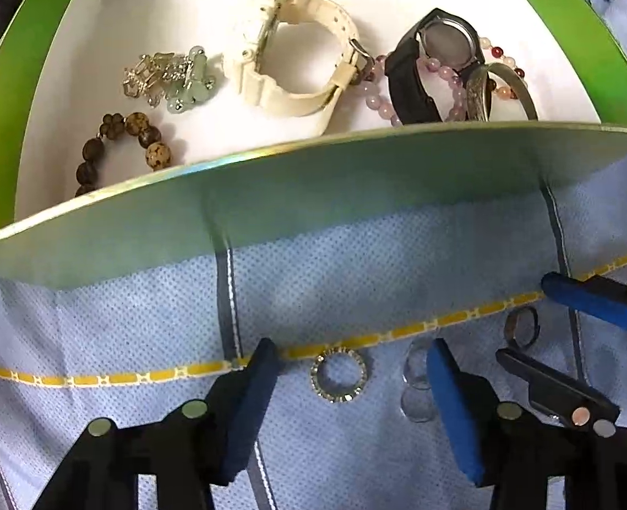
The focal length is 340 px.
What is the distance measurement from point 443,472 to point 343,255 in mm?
103

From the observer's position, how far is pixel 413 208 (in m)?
0.133

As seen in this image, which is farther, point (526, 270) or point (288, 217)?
point (526, 270)

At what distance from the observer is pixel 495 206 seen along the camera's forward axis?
143 millimetres

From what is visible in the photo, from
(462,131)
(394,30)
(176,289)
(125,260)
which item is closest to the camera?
(462,131)

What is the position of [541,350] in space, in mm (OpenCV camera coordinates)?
(108, 46, 129)

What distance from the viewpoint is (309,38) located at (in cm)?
15.2

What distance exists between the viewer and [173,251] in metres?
0.111

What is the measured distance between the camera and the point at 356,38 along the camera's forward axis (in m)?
0.129

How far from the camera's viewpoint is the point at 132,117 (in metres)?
0.130

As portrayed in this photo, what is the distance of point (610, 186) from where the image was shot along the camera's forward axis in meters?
0.149

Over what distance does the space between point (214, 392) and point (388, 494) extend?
0.281 ft

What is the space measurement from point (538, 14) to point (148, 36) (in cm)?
23.1

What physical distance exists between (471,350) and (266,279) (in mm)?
90

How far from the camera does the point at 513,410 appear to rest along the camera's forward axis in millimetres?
69

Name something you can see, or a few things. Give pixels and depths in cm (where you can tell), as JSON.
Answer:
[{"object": "studded ring", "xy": [338, 375]}, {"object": "dark ring", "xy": [521, 328]}, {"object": "green box", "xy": [297, 185], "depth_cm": 8.3}, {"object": "white watch", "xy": [292, 69], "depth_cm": 14.7}, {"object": "black watch", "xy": [429, 64], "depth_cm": 15.1}]

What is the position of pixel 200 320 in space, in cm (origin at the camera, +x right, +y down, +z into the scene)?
(-4.4, 2.5, 12.5)
